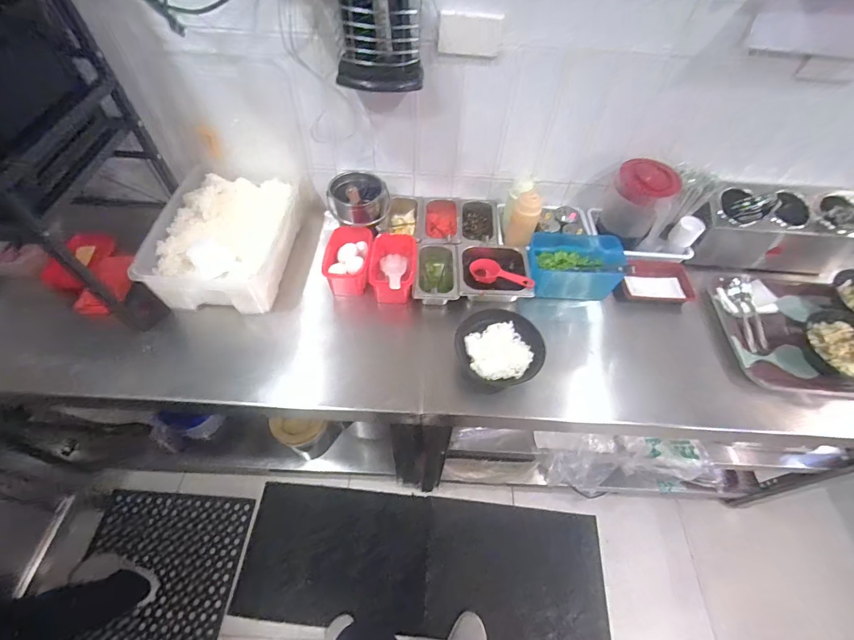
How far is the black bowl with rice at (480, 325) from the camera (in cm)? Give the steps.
Edge pixels: (455, 350), (546, 350)
Real size ≈ 19.2 cm
Apparent size = 546 - 455 = 91 px
Focal length ≈ 400 px
Depth = focal length * real size / apparent size = 400 * 19.2 / 91 = 84.4 cm
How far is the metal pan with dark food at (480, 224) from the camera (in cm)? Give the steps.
Edge pixels: (478, 200), (478, 241)
Real size ≈ 11.0 cm
Apparent size = 241 - 200 = 41 px
Depth = focal length * real size / apparent size = 400 * 11.0 / 41 = 107.3 cm
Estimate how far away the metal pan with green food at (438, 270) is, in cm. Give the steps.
Edge pixels: (436, 243), (436, 305)
Real size ≈ 15.0 cm
Apparent size = 305 - 243 = 62 px
Depth = focal length * real size / apparent size = 400 * 15.0 / 62 = 96.8 cm
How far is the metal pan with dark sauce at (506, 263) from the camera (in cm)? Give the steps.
Edge pixels: (459, 273), (528, 273)
Real size ≈ 16.8 cm
Apparent size = 528 - 459 = 69 px
Depth = focal length * real size / apparent size = 400 * 16.8 / 69 = 97.4 cm
